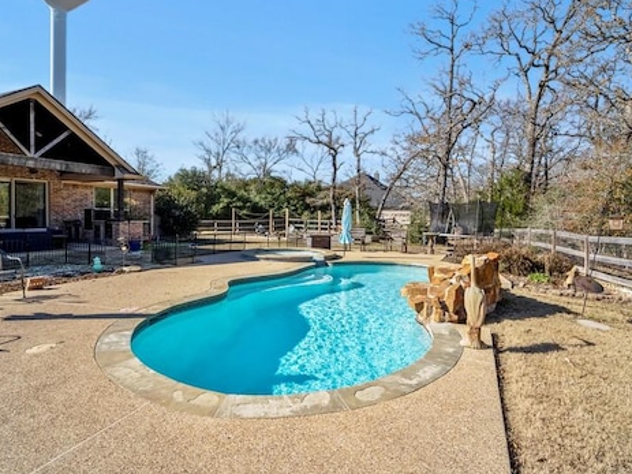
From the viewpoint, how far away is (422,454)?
2.62 m

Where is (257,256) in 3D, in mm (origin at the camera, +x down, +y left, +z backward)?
(669, 2085, -13799)

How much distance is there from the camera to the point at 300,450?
265 cm

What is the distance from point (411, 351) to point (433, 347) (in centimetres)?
112

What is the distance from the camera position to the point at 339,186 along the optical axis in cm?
2796

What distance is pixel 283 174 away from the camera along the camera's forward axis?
3576 cm

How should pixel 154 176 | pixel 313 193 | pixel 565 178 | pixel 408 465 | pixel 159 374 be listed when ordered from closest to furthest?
pixel 408 465, pixel 159 374, pixel 565 178, pixel 313 193, pixel 154 176

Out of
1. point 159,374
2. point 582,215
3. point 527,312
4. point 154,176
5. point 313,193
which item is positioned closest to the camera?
point 159,374

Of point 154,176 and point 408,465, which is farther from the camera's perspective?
point 154,176

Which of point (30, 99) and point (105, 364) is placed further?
point (30, 99)

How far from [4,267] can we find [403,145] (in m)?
19.9

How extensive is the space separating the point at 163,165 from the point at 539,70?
34.3 m

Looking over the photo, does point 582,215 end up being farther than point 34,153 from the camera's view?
Yes

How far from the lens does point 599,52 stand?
12.6 metres

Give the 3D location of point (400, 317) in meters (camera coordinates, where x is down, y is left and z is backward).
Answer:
(1.53, -1.63, -7.41)

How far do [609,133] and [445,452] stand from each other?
1544 centimetres

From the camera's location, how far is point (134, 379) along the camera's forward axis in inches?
147

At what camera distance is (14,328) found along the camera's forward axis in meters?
5.15

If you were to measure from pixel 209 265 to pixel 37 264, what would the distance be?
424 cm

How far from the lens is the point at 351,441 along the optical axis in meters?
2.75

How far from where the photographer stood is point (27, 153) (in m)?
10.6

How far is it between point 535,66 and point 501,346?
66.4 ft

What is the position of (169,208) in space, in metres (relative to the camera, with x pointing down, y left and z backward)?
(-1.42, 7.11, -18.81)
